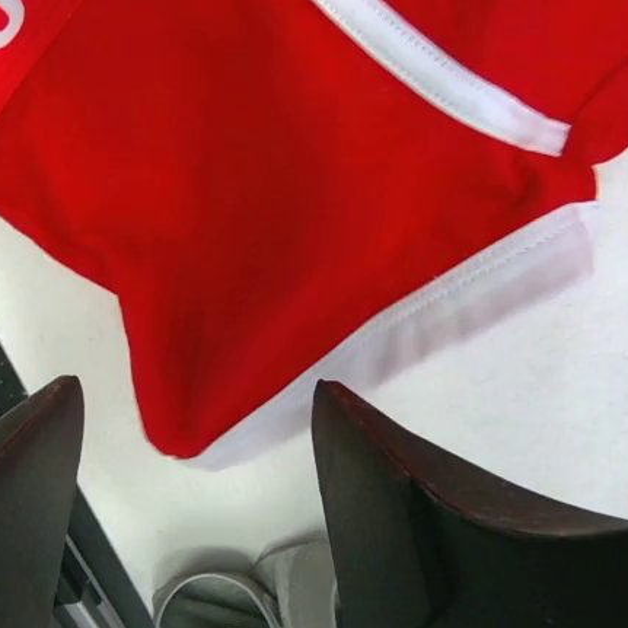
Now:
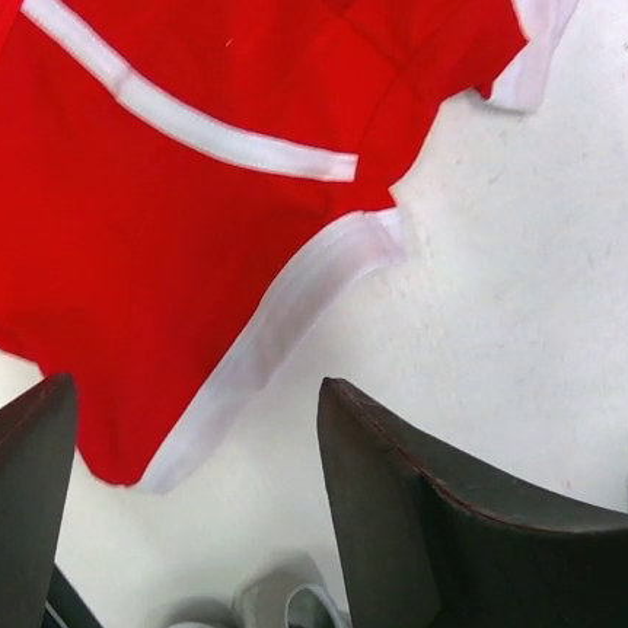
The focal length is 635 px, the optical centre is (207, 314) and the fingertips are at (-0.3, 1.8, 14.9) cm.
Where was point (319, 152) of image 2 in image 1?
[530, 112]
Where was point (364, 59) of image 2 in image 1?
[620, 3]
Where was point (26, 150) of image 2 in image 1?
[166, 37]
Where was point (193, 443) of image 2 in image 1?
[270, 427]
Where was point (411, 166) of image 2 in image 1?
[625, 149]
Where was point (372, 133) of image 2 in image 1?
[597, 100]
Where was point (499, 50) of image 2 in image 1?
out of view
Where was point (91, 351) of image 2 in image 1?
[187, 294]
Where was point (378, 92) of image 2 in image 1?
[624, 50]
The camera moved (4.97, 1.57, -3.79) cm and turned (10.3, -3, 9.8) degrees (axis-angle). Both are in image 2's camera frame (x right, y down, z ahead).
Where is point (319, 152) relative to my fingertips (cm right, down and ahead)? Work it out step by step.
Same point in image 1: (530, 112)
Lens distortion: small
With the camera's turn undone = (530, 112) rotated by (-10.3, 3, -9.8) degrees = (527, 175)
Parallax in x = 527 − 319 = 208 px
Pixels from centre = 527 − 207 = 320 px
Depth = (focal length × move right − pixels from centre × move ahead) ÷ parallax = (635 × 4.97 − 320 × (-3.79)) ÷ 208 = (3155.95 − (-1212.8)) ÷ 208 = 4368.75 ÷ 208 = 21.0 cm
Right of the camera = (x − centre x) × depth ÷ focal length = (319 − 207) × 21.0 ÷ 635 = 3.7 cm
Down from the camera = (y − centre y) × depth ÷ focal length = (152 − 314) × 21.0 ÷ 635 = -5.4 cm
From the fingertips = (right, down, depth) − fingertips = (3.7, -5.4, 21.0) − (-0.3, 1.8, 14.9) = (4.0, -7.2, 6.1) cm
Between the fingers? no
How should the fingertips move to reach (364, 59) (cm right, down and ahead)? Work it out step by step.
Same point in image 1: (620, 3)
Lens distortion: small
With the camera's turn undone = (620, 3) rotated by (-10.3, 3, -9.8) degrees = (587, 63)
Parallax in x = 587 − 364 = 223 px
Pixels from centre = 587 − 207 = 380 px
Depth = (focal length × move right − pixels from centre × move ahead) ÷ parallax = (635 × 4.97 − 380 × (-3.79)) ÷ 223 = (3155.95 − (-1440.2)) ÷ 223 = 4596.15 ÷ 223 = 20.6 cm
Right of the camera = (x − centre x) × depth ÷ focal length = (364 − 207) × 20.6 ÷ 635 = 5.1 cm
Down from the camera = (y − centre y) × depth ÷ focal length = (59 − 314) × 20.6 ÷ 635 = -8.3 cm
From the fingertips = (right, down, depth) − fingertips = (5.1, -8.3, 20.6) − (-0.3, 1.8, 14.9) = (5.4, -10.1, 5.7) cm
Between the fingers? no
